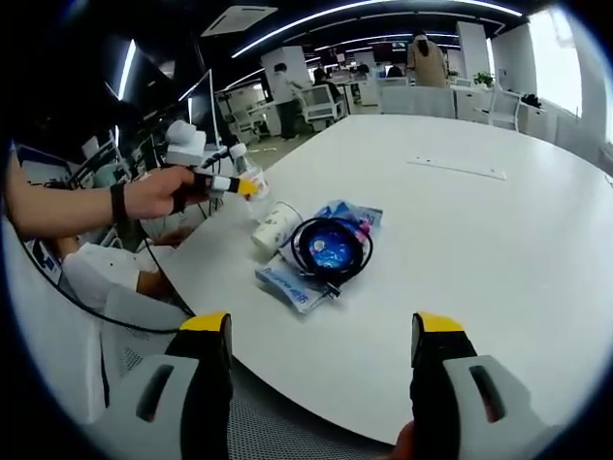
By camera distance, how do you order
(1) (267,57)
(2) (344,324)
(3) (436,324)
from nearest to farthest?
(3) (436,324), (2) (344,324), (1) (267,57)

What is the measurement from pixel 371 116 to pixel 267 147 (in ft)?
10.246

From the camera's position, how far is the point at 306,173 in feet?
1.910

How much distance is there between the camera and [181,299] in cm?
34.1

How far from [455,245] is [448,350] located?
272mm

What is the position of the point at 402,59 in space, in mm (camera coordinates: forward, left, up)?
(2090, -1448, 2649)

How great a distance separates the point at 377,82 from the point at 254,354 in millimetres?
2994

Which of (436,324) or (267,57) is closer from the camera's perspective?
(436,324)

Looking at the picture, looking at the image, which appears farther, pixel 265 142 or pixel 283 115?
pixel 265 142

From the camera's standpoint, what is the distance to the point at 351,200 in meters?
0.425

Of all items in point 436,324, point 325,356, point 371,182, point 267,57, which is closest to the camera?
point 436,324

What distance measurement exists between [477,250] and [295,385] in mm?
326

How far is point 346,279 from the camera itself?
0.870ft

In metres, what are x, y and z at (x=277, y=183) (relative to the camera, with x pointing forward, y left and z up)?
(0.580, 0.083, 0.133)

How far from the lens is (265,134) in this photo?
4273mm

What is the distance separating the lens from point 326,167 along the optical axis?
57.8 cm

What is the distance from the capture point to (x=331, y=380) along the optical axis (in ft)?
0.610

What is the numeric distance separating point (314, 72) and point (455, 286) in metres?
3.459

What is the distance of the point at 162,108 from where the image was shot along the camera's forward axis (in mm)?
3469

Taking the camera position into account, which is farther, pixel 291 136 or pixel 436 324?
pixel 291 136

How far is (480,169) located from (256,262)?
59.9 cm

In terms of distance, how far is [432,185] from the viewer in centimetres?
39.1

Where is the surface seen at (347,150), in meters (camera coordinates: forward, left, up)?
(0.640, -0.136, 0.264)
